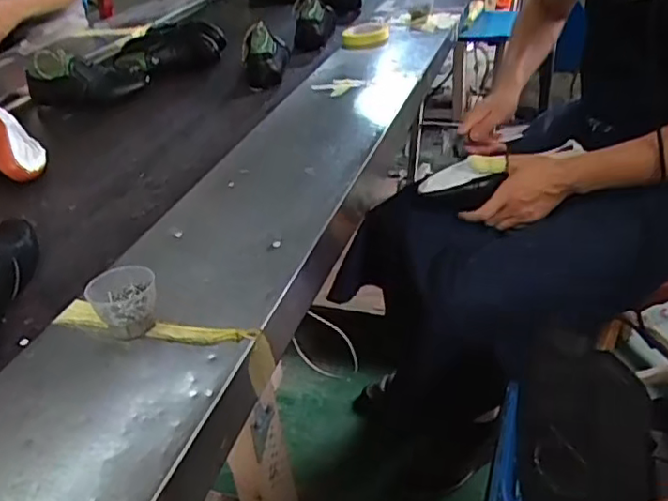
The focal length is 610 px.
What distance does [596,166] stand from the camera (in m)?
0.888

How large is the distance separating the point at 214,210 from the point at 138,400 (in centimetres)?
32.8

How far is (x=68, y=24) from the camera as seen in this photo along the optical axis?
1.883 metres

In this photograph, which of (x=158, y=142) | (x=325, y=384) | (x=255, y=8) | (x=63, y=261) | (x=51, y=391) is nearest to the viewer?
(x=51, y=391)

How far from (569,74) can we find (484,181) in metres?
1.823

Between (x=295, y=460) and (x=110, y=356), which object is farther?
(x=295, y=460)

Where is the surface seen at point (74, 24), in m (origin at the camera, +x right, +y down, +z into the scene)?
(-0.814, -0.708, 1.897)

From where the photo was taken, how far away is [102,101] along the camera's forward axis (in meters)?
1.360

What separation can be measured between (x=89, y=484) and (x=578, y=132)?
0.882 m

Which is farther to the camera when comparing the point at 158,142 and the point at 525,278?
the point at 158,142

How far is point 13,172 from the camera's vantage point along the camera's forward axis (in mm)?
960

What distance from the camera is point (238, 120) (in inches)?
47.51

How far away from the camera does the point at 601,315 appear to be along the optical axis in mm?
985

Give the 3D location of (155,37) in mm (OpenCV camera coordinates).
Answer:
(-442, -528, 1500)

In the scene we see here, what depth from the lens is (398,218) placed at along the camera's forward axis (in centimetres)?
109.5

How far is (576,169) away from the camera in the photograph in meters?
0.898

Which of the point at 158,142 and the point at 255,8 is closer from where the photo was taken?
the point at 158,142

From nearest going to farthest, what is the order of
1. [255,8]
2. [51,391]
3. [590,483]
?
1. [51,391]
2. [590,483]
3. [255,8]

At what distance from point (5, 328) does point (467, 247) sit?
24.85 inches

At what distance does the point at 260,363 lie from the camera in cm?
55.9

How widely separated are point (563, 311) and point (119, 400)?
690mm

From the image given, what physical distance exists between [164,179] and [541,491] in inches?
27.04

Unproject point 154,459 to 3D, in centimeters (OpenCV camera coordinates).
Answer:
(-13.6, 15.8, 46.0)
